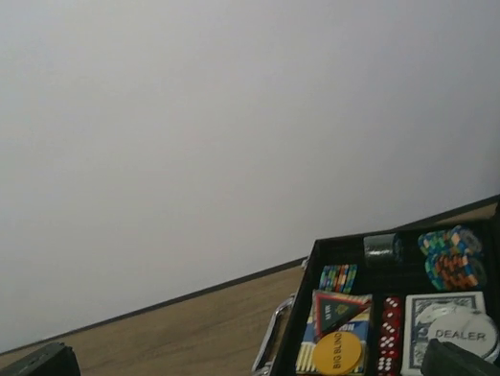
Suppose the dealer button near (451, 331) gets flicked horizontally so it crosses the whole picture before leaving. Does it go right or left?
Left
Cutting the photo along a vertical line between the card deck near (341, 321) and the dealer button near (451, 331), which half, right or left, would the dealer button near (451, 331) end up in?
Right
